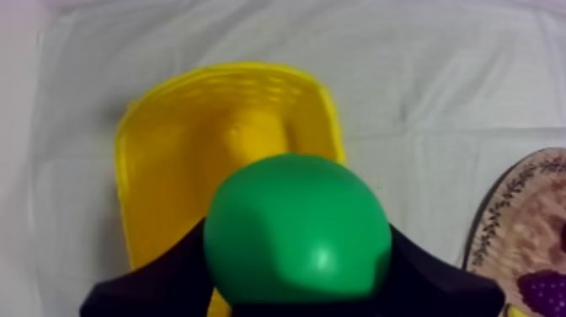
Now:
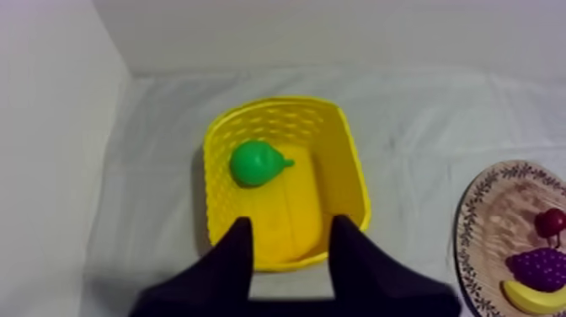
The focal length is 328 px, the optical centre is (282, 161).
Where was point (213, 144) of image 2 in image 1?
[130, 146]
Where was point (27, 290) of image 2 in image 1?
out of view
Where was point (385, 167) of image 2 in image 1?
[390, 147]
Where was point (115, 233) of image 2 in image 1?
[55, 233]
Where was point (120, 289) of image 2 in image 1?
[73, 298]
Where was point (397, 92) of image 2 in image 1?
[417, 24]
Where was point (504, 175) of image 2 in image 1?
[543, 170]
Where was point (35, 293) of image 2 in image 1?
out of view
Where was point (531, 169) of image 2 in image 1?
out of view
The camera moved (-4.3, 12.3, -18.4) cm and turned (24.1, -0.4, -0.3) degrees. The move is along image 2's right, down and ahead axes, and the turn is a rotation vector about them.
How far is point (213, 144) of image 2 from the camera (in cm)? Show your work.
Same point in image 1: (130, 146)
Lens distortion: too large to triangulate
Depth by eye ≈ 44.4 cm
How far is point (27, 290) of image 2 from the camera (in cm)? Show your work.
Same point in image 1: out of view, so can't triangulate
Depth by eye ≈ 31.3 cm
